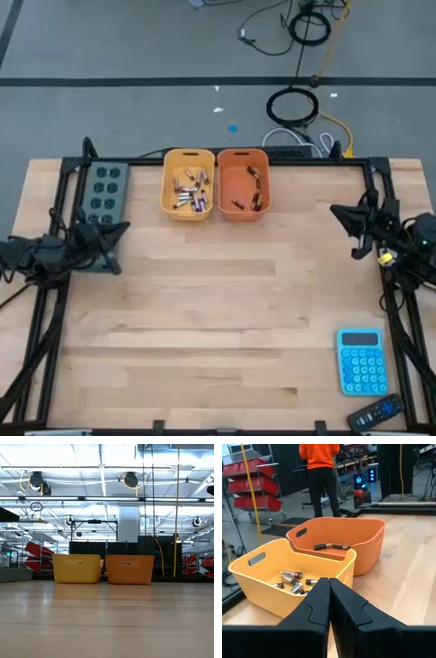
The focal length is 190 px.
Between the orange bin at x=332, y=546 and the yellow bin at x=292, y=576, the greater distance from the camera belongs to the orange bin.
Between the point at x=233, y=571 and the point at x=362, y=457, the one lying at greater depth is the point at x=362, y=457.
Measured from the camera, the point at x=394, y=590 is 34.3 centimetres away.
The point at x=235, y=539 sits 321.0 centimetres from the camera.
